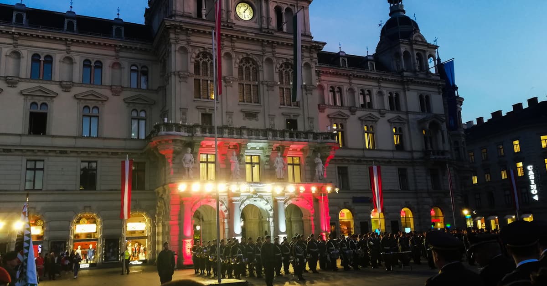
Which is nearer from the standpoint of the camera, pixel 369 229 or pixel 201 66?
pixel 201 66

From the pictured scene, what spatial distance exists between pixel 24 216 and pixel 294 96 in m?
21.3

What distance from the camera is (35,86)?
3491 centimetres

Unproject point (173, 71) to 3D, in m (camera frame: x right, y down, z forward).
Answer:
(-7.90, -5.68, 34.66)

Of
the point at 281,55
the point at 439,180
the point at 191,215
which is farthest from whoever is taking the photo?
the point at 439,180

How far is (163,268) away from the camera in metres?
16.3

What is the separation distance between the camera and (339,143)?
45.0 meters

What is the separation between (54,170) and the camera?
112 feet

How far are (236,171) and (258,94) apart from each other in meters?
7.76

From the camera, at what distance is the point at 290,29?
1615 inches

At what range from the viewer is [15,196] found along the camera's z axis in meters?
32.8

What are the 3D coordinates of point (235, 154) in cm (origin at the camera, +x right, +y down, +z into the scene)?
(-303, 91, 3475)

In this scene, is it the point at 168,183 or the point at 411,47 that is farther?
the point at 411,47

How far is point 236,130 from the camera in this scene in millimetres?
34781

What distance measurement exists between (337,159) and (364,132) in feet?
16.1

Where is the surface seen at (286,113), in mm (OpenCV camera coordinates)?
(1154, -2632, 38812)

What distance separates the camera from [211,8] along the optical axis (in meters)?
36.4

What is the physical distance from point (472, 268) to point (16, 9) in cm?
3819

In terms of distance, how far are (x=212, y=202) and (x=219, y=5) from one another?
15.2 meters

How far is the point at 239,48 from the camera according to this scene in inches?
1490

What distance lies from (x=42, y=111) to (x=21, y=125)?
1940 mm

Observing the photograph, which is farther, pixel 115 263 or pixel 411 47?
pixel 411 47

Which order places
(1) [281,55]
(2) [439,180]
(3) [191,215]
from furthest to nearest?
(2) [439,180]
(1) [281,55]
(3) [191,215]
